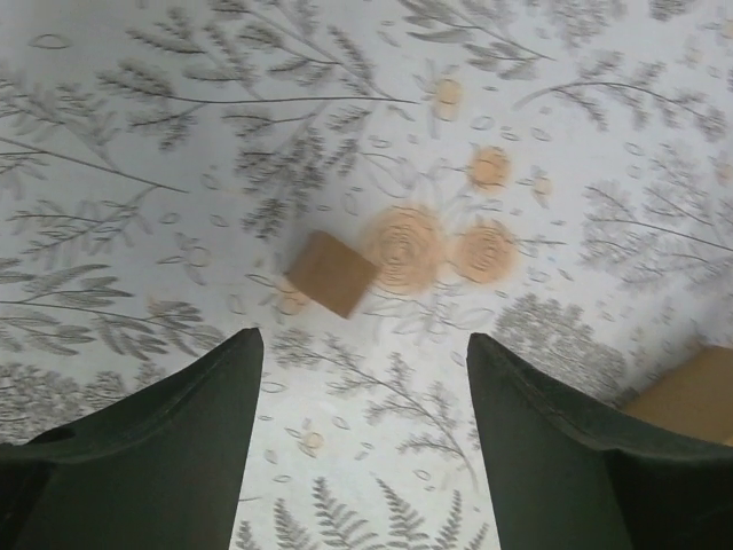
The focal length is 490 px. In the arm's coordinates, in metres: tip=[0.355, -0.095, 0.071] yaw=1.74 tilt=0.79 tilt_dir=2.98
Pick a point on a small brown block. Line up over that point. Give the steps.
Small brown block: at (333, 274)
Where the gripper would land: (325, 307)
Gap right in the picture ≈ 0.003 m
Gap up in the picture ≈ 0.015 m
Picture right, in the arm's axes = (cos(yaw), sin(yaw)) = (cos(1.74), sin(1.74)) = (-0.168, 0.986)
Picture up, in the arm's axes = (-sin(yaw), cos(yaw)) = (-0.986, -0.168)
Move = gap right × picture right + gap up × picture up = 0.003 × (-0.168, 0.986) + 0.015 × (-0.986, -0.168) = (-0.015, 0.000) m
Target = tip + move = (0.355, -0.095) + (-0.015, 0.000) = (0.340, -0.095) m
Distance to move = √((-0.015)² + 0.000²) = 0.015 m
Lined up before moving (within 0.02 m)? 0.015 < 0.02, so yes
